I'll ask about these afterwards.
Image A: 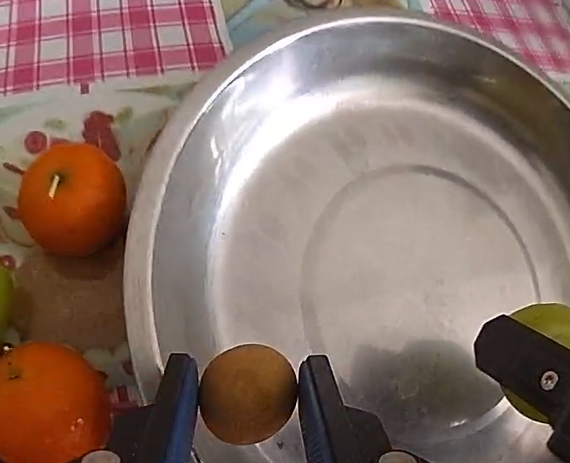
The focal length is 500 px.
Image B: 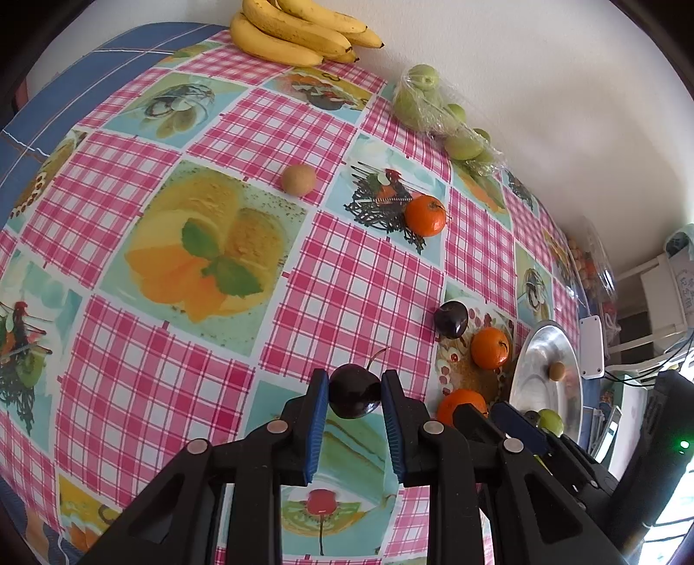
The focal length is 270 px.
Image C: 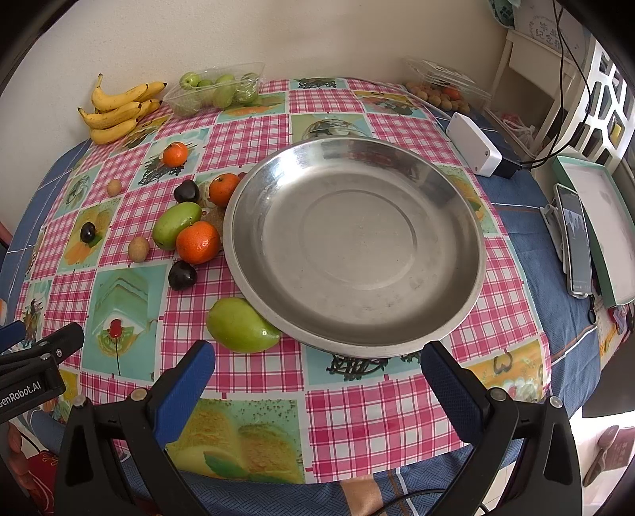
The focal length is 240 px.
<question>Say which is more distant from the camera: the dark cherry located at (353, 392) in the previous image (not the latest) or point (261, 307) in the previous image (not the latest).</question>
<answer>point (261, 307) in the previous image (not the latest)</answer>
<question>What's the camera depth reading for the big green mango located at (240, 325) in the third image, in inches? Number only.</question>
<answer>6.1</answer>
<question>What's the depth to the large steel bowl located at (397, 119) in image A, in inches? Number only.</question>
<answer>8.5</answer>
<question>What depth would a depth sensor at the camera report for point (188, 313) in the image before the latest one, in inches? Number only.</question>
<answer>5.3</answer>
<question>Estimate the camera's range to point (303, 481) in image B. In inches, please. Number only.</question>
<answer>2.5</answer>
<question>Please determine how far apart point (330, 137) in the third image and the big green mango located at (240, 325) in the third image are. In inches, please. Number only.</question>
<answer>8.6</answer>
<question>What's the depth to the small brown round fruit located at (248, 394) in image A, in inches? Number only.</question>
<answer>4.5</answer>
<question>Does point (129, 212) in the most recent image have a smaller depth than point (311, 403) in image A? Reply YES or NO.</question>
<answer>NO.</answer>
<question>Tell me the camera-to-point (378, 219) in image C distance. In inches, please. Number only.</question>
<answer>9.2</answer>
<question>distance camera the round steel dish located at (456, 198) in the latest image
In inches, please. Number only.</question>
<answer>8.5</answer>
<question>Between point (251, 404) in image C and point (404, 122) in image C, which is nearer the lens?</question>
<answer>point (251, 404) in image C</answer>
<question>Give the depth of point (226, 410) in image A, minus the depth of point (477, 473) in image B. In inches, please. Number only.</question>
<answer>2.0</answer>
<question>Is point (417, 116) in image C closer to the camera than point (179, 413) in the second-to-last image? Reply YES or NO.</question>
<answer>NO.</answer>
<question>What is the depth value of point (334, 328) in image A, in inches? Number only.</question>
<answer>7.0</answer>
